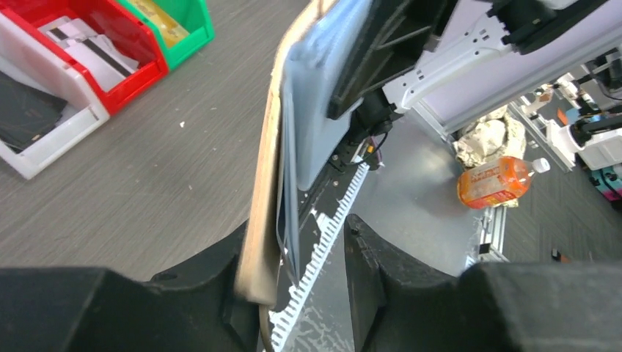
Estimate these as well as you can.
Measured in 3D, the distance from the point at (167, 281) to the point at (367, 210) is 602 mm.
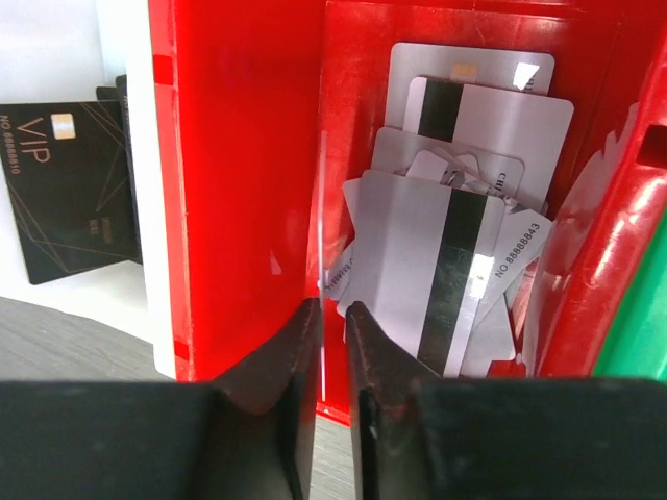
Measured in 3D, the distance from the point at (43, 182) to the point at (2, 135) is 25 mm.
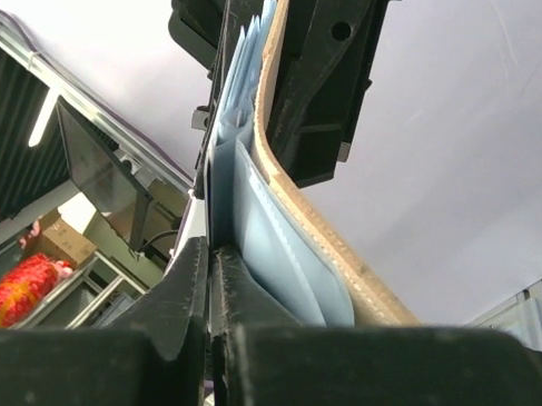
Measured in 3D, the distance from the point at (439, 114) to the point at (189, 261) is 582 mm.
